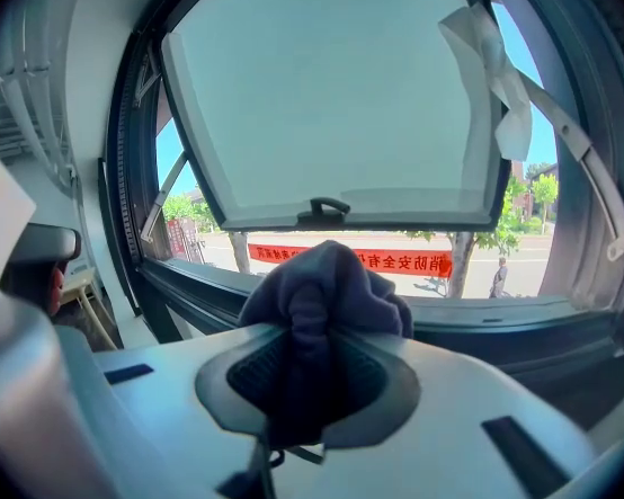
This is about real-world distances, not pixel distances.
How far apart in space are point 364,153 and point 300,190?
180 millimetres

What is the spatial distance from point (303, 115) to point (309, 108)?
1.9cm

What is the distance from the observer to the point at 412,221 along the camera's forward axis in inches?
12.75

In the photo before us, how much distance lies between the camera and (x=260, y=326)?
92 millimetres

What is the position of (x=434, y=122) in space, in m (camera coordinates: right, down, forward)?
(0.218, -0.222, 0.213)

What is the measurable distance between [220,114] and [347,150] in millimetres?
368

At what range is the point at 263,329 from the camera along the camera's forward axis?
8.8cm

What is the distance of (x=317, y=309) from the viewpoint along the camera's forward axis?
0.10 meters

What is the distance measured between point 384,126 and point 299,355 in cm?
36.2

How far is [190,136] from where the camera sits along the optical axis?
410 millimetres

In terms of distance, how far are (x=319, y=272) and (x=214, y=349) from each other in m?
0.07

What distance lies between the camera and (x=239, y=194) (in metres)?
0.50

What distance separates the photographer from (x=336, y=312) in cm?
9.6

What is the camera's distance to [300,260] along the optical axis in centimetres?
10.4

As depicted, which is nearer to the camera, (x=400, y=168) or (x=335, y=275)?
(x=335, y=275)

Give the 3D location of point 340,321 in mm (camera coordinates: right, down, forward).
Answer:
(17, 42, 95)

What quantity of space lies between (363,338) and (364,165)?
1.086ft

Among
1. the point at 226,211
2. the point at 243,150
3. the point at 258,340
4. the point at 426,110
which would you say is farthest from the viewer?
the point at 226,211

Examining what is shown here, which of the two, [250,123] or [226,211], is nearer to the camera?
[250,123]

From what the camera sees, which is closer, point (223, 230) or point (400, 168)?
point (400, 168)

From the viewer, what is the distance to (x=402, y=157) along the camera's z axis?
0.904ft

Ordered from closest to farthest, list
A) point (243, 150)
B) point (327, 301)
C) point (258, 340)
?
point (258, 340) → point (327, 301) → point (243, 150)

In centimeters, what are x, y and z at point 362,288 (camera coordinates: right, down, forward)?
(2.9, 2.3, 9.5)
